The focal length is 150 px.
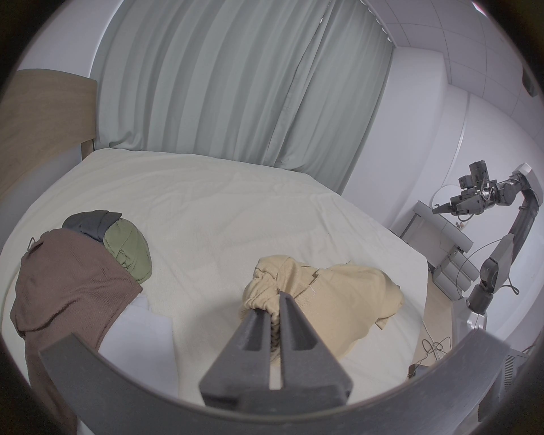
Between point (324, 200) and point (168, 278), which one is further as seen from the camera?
point (324, 200)

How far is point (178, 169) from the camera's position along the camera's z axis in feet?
2.09

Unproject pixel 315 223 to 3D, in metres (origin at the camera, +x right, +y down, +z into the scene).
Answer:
(0.179, 0.021, 0.589)

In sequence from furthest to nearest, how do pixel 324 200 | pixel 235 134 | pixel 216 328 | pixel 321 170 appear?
pixel 321 170, pixel 235 134, pixel 324 200, pixel 216 328

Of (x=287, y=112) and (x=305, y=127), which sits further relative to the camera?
(x=305, y=127)

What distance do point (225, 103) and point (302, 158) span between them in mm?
905

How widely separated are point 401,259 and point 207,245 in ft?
2.77

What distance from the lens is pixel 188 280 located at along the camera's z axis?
23.8 centimetres

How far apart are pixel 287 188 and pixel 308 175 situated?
0.85 meters

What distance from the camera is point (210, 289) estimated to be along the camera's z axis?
0.791ft

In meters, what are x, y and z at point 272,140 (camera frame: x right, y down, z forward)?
(0.008, -0.691, 1.214)

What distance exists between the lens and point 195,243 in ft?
1.03

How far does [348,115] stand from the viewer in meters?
1.37

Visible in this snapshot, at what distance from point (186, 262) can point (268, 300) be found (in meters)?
0.26

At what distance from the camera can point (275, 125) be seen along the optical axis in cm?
114.8

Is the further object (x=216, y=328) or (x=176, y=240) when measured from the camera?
(x=176, y=240)

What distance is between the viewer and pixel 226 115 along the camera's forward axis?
933 millimetres

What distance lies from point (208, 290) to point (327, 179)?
1.92 m

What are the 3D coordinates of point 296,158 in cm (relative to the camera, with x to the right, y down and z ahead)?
(25.7, -61.0, 143.7)

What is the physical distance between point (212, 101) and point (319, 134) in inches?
41.70

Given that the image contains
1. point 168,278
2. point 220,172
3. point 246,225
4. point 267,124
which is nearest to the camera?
point 168,278

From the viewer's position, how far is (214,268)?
279mm

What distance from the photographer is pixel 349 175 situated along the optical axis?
6.297ft
